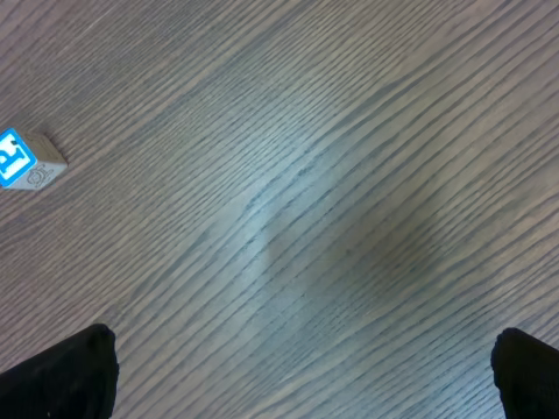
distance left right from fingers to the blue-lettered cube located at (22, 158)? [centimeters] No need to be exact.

From here, 19 cm to the left.

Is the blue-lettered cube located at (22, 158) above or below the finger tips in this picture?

In the picture, the blue-lettered cube located at (22, 158) is above the finger tips.

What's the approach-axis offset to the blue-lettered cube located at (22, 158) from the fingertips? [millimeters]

166 mm ahead.

